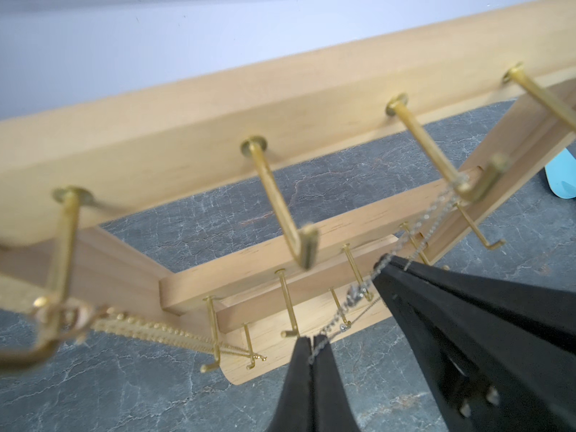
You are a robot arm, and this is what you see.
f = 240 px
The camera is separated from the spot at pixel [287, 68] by 56 mm.
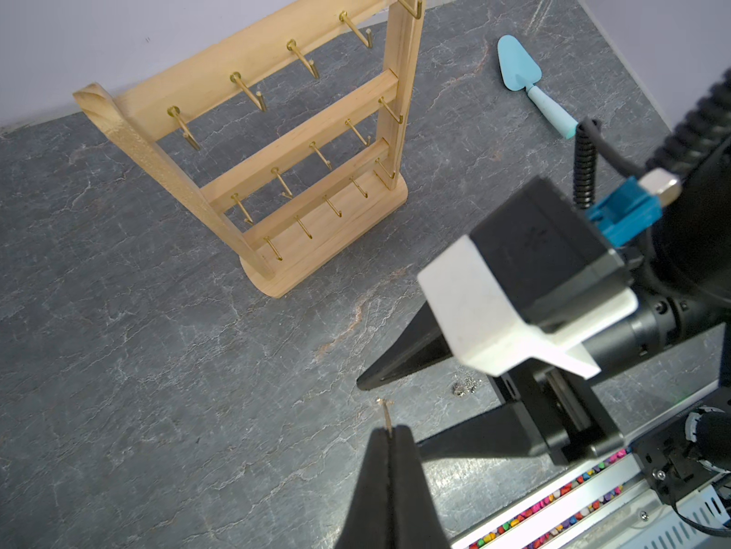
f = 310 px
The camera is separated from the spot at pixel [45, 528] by 362 mm.
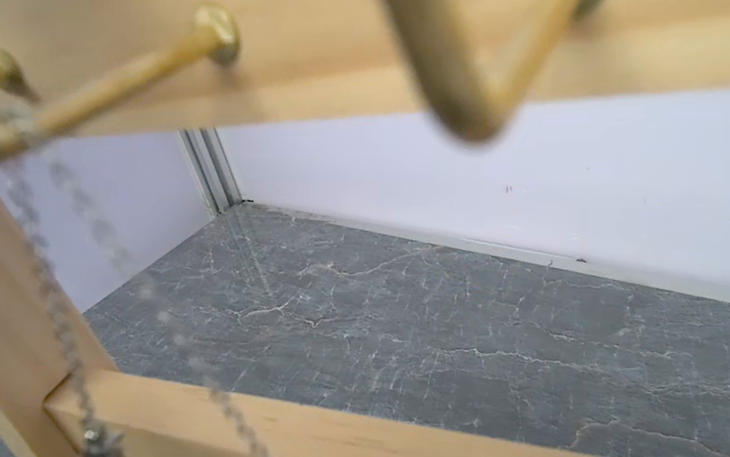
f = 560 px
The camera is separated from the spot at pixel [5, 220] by 137 mm.
